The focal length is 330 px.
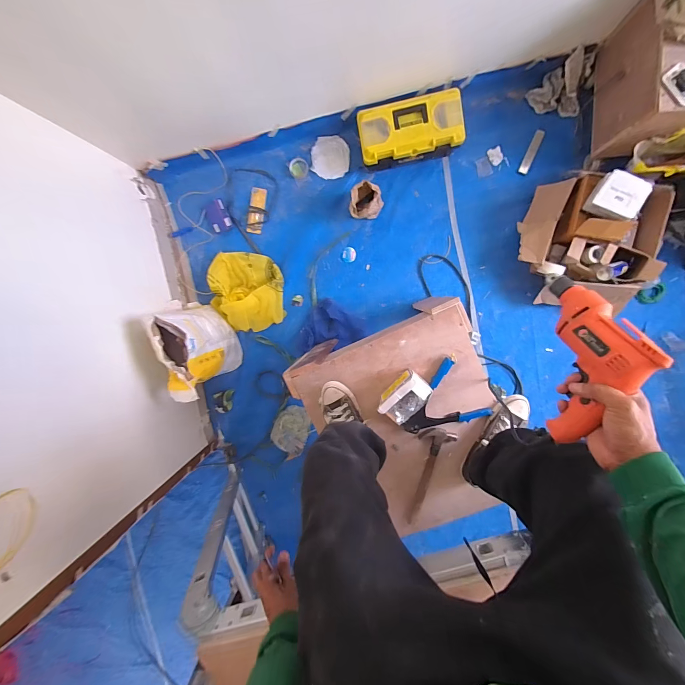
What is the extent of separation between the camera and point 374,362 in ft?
3.20

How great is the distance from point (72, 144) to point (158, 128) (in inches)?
11.25

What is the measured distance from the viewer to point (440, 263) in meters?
1.47

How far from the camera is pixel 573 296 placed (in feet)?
1.65

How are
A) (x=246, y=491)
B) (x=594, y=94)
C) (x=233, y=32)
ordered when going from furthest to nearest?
1. (x=246, y=491)
2. (x=594, y=94)
3. (x=233, y=32)

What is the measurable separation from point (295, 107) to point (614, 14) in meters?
1.10

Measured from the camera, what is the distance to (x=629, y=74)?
107.0 cm

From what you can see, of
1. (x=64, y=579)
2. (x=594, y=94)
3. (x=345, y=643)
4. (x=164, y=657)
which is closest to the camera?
(x=345, y=643)

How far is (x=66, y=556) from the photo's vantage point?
1.10m

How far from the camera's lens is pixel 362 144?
1.29 meters

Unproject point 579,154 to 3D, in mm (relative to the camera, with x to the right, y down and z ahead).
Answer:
(953, -753, 1343)

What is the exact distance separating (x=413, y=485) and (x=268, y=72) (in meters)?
1.51

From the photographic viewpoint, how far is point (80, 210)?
1.20 m

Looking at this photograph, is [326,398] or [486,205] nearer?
[326,398]

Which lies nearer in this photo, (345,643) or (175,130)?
(345,643)

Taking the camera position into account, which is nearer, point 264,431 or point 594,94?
point 594,94

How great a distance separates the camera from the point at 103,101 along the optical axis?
3.687ft

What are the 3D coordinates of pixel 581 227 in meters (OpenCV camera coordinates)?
(0.860, -0.416, 1.203)

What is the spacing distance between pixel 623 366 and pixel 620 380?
1.9 cm

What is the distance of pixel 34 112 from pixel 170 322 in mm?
738

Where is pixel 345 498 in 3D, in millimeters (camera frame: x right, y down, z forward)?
(4, 227, 481)

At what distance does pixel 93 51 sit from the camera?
1.02 meters

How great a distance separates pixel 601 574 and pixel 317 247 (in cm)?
136.9
